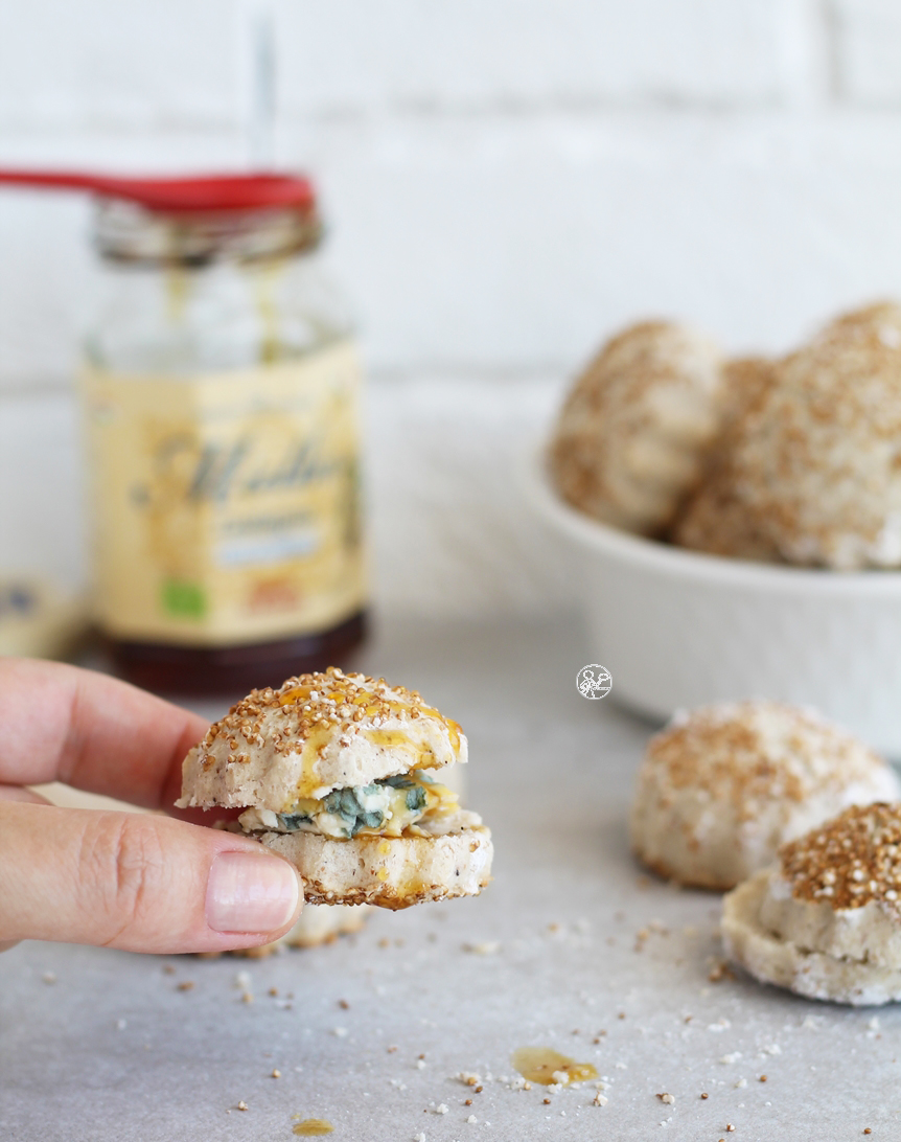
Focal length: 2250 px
Prompt: The glass jar, length end to end in centimeters?
Response: 11.0 cm

Prompt: The honey drop on paper seen at x=550, y=1066, length end to end in centimeters?
Response: 1.4 cm

Prompt: gripper aperture needed for the scone sandwich seen at x=345, y=789 in centimeters?
Response: 4.8 cm

Prompt: To pick up the glass jar, how wide is it across in centimeters?
Response: 6.1 cm

Prompt: How wide must the gripper open to fit around the jar label in centimeters?
Response: 7.6 cm

